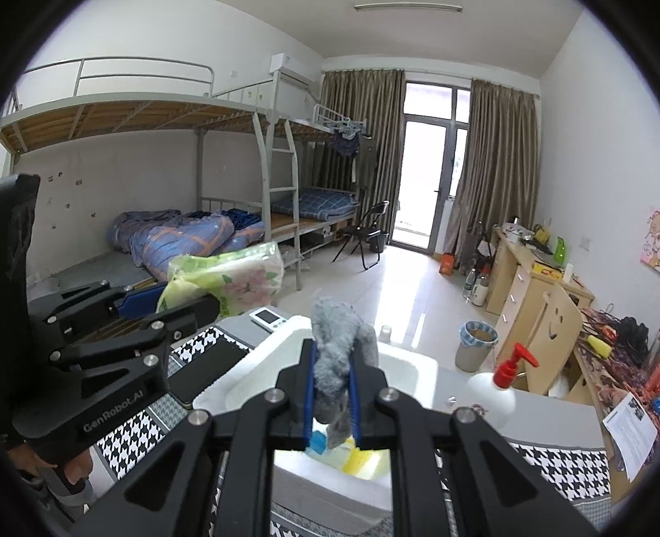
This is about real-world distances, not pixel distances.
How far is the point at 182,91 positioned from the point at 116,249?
5.135 feet

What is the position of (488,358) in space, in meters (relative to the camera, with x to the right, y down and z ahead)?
(1.108, 0.540, 1.479)

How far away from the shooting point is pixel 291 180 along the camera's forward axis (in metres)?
3.49

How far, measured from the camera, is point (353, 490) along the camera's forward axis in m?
0.12

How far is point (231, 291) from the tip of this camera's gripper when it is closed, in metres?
0.07

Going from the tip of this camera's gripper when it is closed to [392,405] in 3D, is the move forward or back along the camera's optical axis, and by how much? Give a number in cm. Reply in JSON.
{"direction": "back", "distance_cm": 5.8}

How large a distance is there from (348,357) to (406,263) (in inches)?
124.18

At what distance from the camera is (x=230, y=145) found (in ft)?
7.80

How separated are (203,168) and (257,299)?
2.66m

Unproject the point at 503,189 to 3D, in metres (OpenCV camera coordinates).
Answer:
(2.235, -1.197, 2.567)

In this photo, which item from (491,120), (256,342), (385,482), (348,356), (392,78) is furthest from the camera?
(392,78)

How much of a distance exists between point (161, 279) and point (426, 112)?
3713 millimetres

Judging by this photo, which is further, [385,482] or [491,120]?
[491,120]

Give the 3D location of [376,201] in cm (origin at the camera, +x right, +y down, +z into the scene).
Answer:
(65.2, -115.8, 349.2)

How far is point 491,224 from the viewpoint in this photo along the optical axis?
277.6cm

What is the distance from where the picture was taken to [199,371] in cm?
37.3

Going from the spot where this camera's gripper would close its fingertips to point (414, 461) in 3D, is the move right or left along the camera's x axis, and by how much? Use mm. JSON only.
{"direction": "right", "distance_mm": 20}

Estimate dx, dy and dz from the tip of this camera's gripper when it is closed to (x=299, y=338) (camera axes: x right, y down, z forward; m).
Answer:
(-0.037, 0.028, 0.151)

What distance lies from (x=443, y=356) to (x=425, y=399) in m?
1.59

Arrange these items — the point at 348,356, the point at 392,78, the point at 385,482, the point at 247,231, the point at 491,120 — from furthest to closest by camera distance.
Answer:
the point at 392,78
the point at 491,120
the point at 247,231
the point at 385,482
the point at 348,356

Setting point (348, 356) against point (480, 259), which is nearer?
point (348, 356)

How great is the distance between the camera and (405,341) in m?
1.70

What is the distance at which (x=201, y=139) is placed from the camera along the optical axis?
1960 mm

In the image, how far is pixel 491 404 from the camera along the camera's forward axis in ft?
0.74

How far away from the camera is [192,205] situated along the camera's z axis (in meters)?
2.19

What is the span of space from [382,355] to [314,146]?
13.273 feet
